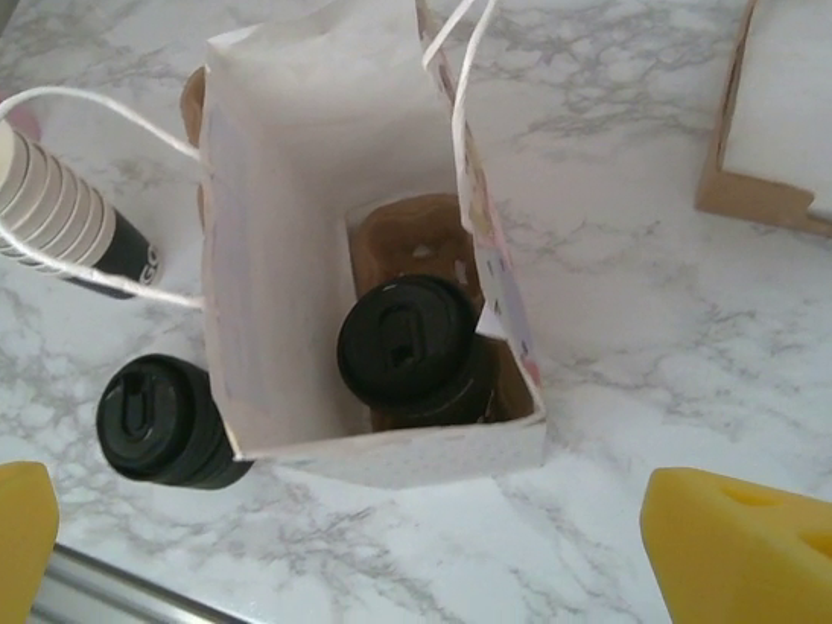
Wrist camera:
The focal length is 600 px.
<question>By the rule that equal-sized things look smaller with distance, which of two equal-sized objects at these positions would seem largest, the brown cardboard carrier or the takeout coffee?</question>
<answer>the takeout coffee</answer>
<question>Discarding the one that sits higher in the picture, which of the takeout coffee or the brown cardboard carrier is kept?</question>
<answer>the takeout coffee</answer>
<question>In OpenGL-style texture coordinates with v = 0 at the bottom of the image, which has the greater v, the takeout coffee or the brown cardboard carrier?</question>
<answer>the brown cardboard carrier</answer>
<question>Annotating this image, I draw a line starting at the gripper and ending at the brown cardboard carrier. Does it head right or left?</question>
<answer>right</answer>
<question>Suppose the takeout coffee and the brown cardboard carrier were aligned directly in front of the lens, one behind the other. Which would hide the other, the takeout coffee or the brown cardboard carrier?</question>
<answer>the takeout coffee</answer>
